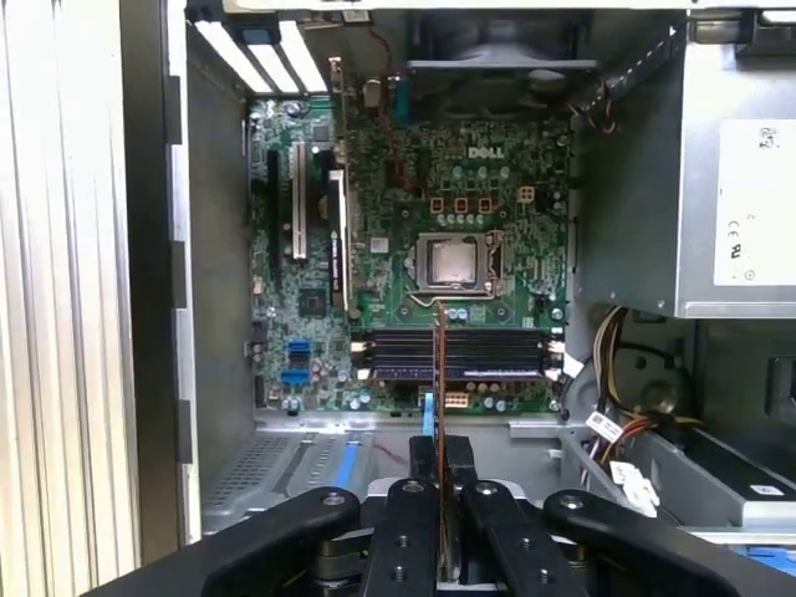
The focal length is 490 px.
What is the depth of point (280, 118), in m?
0.38
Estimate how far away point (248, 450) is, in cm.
36.2
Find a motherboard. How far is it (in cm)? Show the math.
Location: (386, 220)
Edges: (251, 253), (566, 257)
Apparent size = √((566 - 251)² + (257 - 253)²) = 315 px
Real size ≈ 24.4 cm
Distance from the camera = focal length × real size / apparent size = 490 × 24.4 / 315 = 38.0 cm
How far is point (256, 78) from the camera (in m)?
0.34
